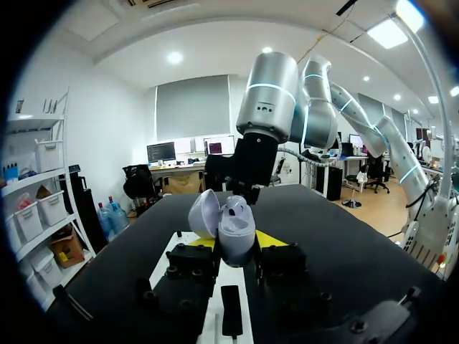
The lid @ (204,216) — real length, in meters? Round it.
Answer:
0.04 m or so.
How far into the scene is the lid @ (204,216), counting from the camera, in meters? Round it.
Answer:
I'd say 0.10 m.
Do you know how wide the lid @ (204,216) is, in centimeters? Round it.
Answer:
Best guess: 2 cm.
